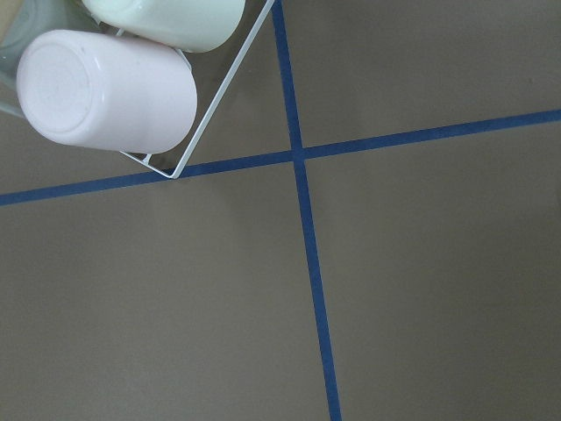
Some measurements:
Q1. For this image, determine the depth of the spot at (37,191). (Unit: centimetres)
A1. 37.4 centimetres

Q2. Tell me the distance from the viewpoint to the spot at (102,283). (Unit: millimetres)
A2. 372 millimetres

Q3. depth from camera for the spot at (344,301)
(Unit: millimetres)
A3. 358 millimetres

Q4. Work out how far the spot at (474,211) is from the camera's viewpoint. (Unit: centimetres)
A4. 34.9 centimetres

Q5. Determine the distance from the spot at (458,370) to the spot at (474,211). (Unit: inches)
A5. 5.4 inches

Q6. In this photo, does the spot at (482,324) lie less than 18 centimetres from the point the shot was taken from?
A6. no

